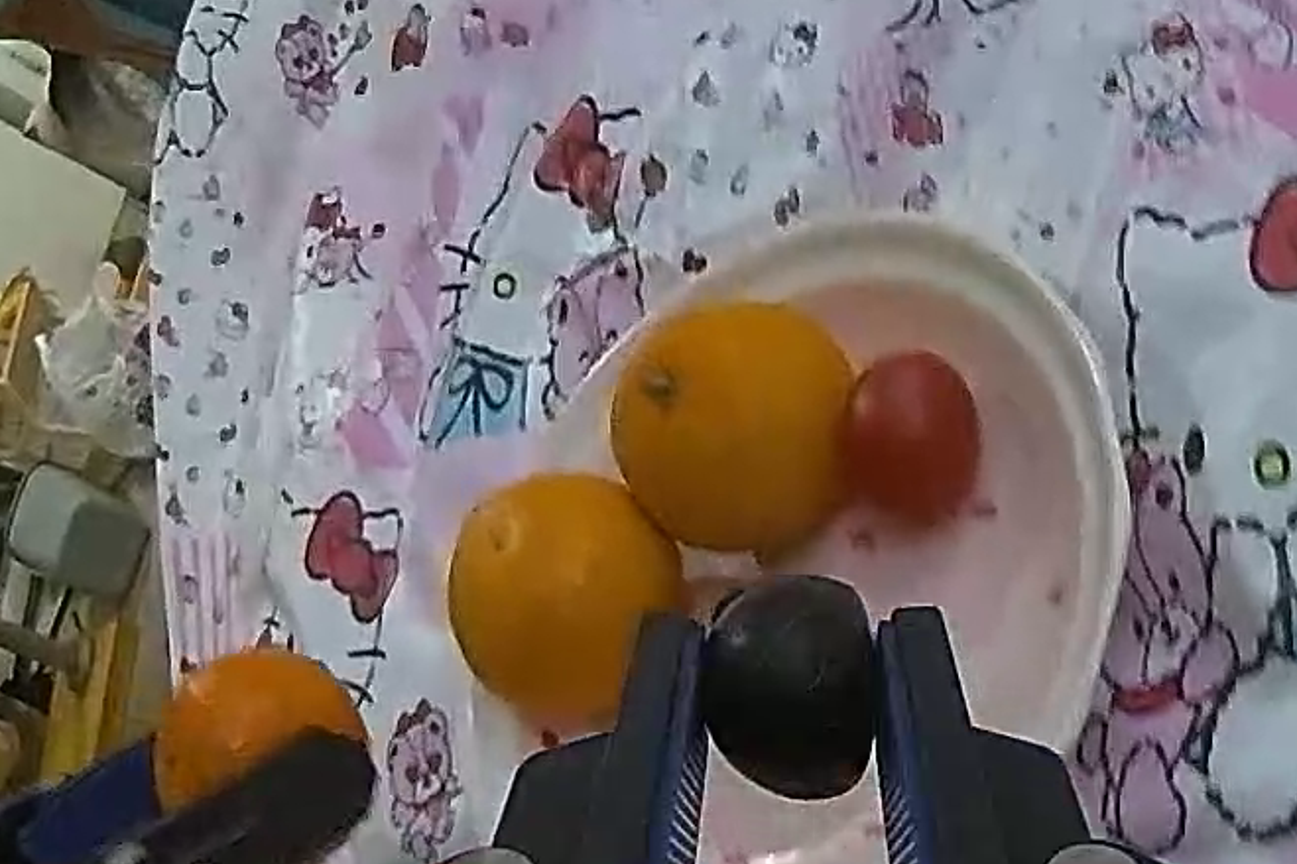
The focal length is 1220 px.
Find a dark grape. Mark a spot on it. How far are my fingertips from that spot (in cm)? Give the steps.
Where the fingertips would meet: at (800, 677), depth ~ 12.9 cm
Dark grape: at (784, 681), depth ~ 11.4 cm
Forward = object depth - fingertip depth = 11.4 - 12.9 = -1.5 cm
Right of the fingertips ~ -0.2 cm
Down from the fingertips ~ -0.4 cm
Distance = sqrt(forward**2 + right**2 + down**2) = sqrt((-1.5)**2 + (-0.2)**2 + (-0.4)**2) = 1.6 cm
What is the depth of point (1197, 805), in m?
0.20
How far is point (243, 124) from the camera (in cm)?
52.6
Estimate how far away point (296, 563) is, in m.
0.40
